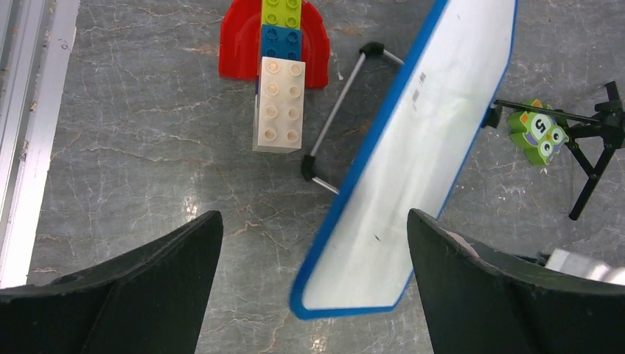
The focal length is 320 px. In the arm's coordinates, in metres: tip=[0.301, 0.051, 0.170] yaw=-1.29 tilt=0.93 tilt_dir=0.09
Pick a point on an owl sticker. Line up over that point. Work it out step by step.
Owl sticker: pixel (539, 136)
Where the gripper would land: (273, 202)
Gap right in the image ≈ 0.306 m
Gap up in the image ≈ 0.071 m
Image right, in the arm's axes = (cos(yaw), sin(yaw)) = (cos(-1.29), sin(-1.29)) = (0.277, -0.961)
Image up, in the arm's axes = (-sin(yaw), cos(yaw)) = (0.961, 0.277)
Move = gap right * image right + gap up * image up = 0.306 * (0.277, -0.961) + 0.071 * (0.961, 0.277) = (0.153, -0.274) m
Target = tip + move = (0.301, 0.051) + (0.153, -0.274) = (0.454, -0.223) m
Length of the move = sqrt(0.153^2 + (-0.274)^2) = 0.314 m
Lined up already (within 0.02 m)? 0.314 >= 0.02, so no
